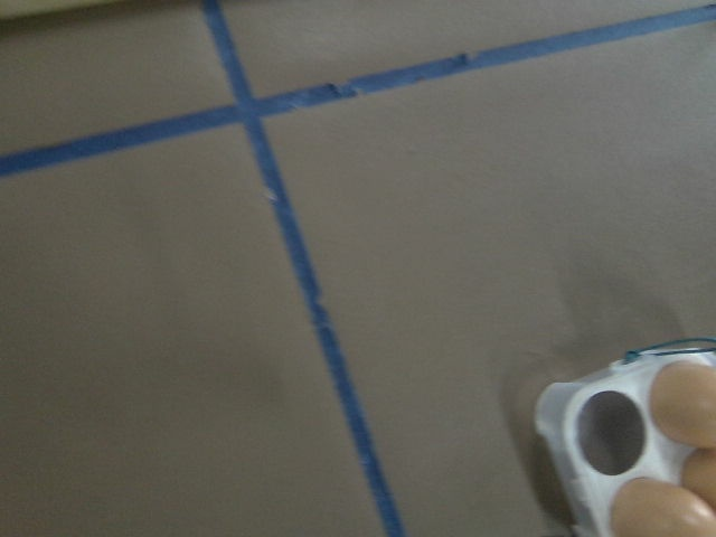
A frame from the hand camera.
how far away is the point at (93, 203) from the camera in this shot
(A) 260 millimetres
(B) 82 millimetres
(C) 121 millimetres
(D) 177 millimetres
(A)
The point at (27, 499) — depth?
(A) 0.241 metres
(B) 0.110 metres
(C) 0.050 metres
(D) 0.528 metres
(A)
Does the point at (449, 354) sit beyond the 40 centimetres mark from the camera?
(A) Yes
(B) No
(B)
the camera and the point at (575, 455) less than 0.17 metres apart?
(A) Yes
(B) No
(B)
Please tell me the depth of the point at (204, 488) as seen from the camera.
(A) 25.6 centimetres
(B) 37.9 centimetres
(A)
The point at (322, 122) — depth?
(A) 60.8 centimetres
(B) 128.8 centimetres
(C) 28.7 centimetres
(C)
